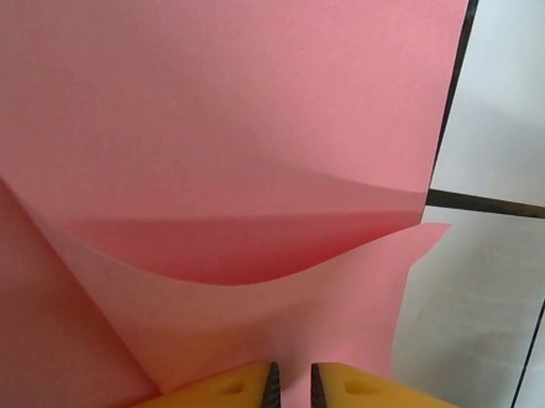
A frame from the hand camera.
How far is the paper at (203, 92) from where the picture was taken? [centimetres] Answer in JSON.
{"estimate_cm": 7.0}

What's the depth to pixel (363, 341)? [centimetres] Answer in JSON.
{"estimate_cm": 10.9}

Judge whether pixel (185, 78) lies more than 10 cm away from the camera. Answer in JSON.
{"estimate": false}

